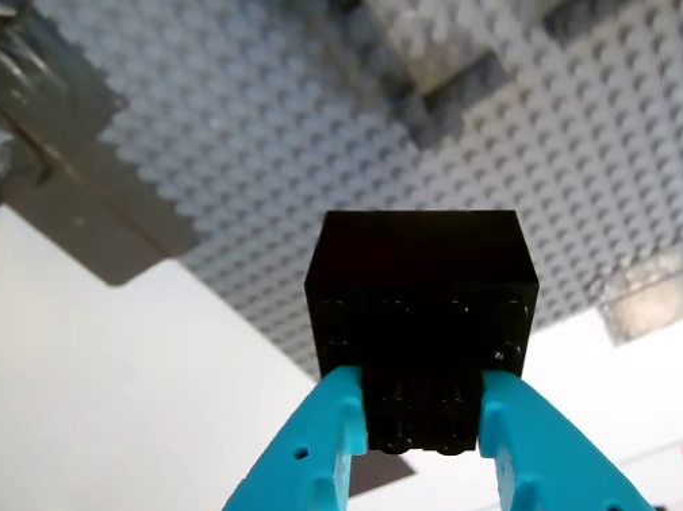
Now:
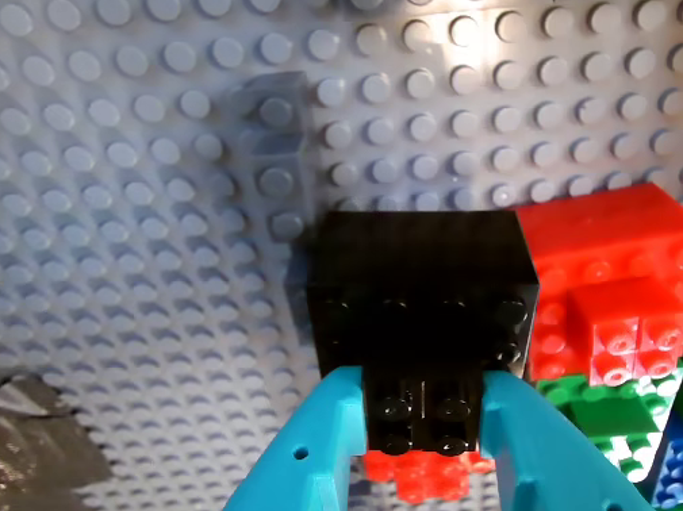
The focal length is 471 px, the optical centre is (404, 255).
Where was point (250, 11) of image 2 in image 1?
out of view
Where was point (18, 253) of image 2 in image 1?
out of view
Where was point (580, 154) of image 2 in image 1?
out of view
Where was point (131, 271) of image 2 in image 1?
out of view
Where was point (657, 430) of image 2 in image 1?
out of view
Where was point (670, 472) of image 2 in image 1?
out of view
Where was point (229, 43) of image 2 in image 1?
out of view
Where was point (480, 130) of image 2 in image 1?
out of view
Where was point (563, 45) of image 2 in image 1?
out of view
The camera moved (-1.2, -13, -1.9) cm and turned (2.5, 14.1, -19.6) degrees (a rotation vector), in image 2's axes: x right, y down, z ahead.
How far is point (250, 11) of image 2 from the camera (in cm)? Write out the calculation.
Same point in image 1: out of view, so can't triangulate
Depth ≈ 7.2 cm
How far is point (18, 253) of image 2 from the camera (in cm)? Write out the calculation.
Same point in image 1: out of view, so can't triangulate
Depth ≈ 9.2 cm
